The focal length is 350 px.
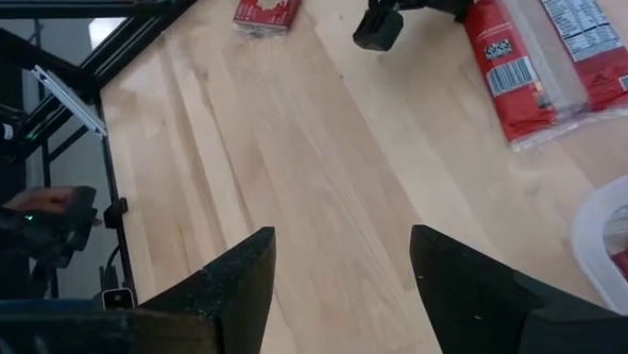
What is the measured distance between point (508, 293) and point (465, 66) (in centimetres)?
34.8

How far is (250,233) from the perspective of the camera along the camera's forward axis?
433 millimetres

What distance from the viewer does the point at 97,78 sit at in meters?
0.643

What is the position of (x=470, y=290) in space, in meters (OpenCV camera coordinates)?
(0.033, 0.024, 0.073)

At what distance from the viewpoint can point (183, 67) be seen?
1.839 ft

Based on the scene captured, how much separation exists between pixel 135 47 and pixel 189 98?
18.6cm

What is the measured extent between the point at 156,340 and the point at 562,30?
1.317 feet

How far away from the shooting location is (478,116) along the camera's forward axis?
1.126 feet

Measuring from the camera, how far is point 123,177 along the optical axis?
1.869 ft

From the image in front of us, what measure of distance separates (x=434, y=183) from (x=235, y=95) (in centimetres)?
30.4

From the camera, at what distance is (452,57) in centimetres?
36.8

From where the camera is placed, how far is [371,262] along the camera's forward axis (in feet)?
1.178

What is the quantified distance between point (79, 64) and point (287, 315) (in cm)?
61.7

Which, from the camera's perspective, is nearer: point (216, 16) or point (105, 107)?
point (216, 16)

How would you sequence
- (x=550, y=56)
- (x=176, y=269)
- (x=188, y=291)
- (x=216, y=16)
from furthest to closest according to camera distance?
1. (x=216, y=16)
2. (x=176, y=269)
3. (x=550, y=56)
4. (x=188, y=291)

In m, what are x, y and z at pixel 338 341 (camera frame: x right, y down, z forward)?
(0.025, 0.172, 0.356)

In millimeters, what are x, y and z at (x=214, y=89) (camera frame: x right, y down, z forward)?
(-152, -132, 518)

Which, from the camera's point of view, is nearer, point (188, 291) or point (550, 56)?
point (188, 291)

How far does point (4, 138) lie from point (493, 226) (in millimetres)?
891

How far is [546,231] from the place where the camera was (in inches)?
11.73

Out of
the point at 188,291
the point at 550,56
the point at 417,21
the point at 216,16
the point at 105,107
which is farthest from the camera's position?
the point at 105,107

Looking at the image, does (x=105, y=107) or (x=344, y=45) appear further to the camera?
(x=105, y=107)

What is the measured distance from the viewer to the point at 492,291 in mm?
66
